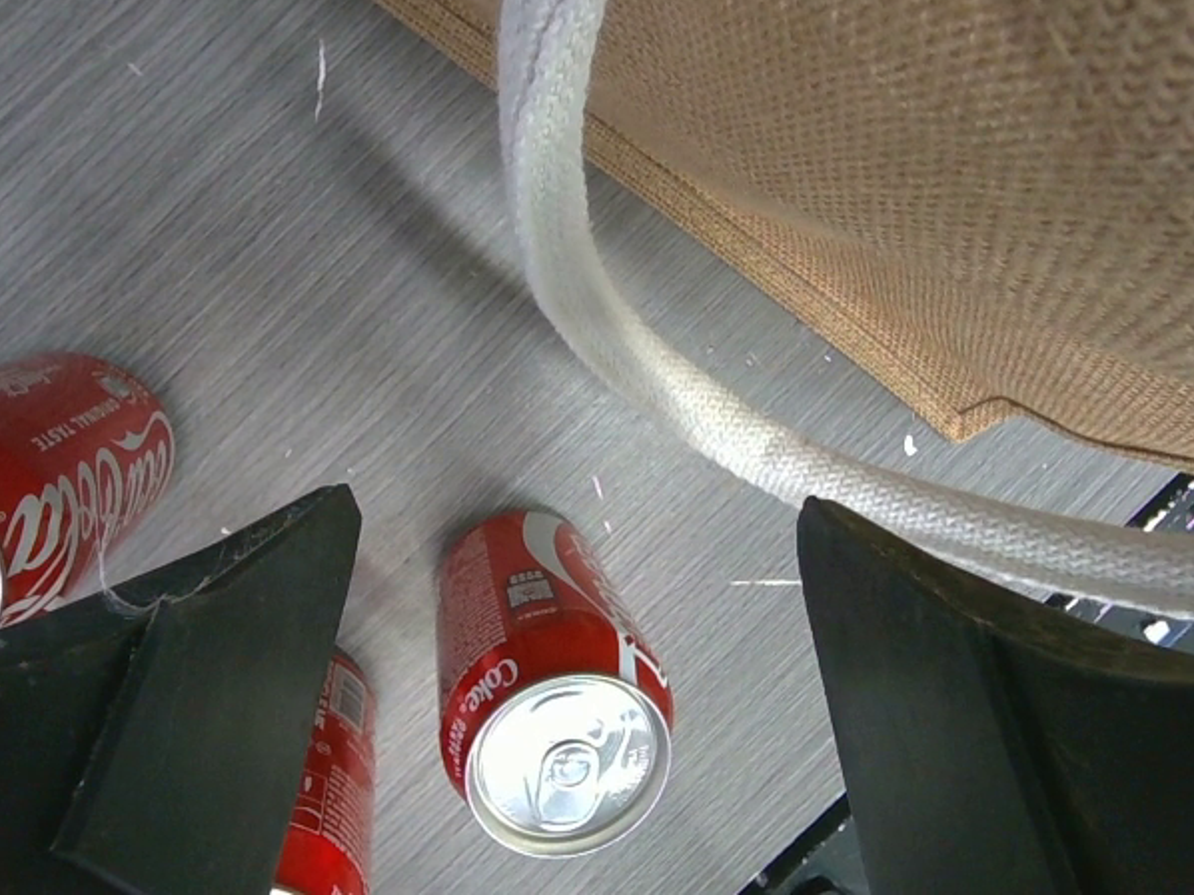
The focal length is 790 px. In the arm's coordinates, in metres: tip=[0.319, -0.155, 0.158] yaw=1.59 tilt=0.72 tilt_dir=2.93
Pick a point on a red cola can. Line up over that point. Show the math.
Red cola can: pixel (60, 444)
Spot straight below the gripper: (501, 392)
Offset right in the picture ≈ -0.116 m
Offset up in the picture ≈ 0.002 m
Picture right, in the arm's axes = (cos(yaw), sin(yaw)) = (cos(1.59), sin(1.59)) = (-0.019, 1.000)
Picture up, in the arm's axes = (-sin(yaw), cos(yaw)) = (-1.000, -0.019)
Move = offset right * picture right + offset up * picture up = -0.116 * (-0.019, 1.000) + 0.002 * (-1.000, -0.019) = (0.000, -0.116) m
New position = tip + move = (0.319, -0.155) + (0.000, -0.116) = (0.319, -0.271) m
Length of the move = sqrt(0.000^2 + (-0.116)^2) = 0.116 m
Lined up before the move (within 0.02 m)? 0.116 >= 0.02, so no
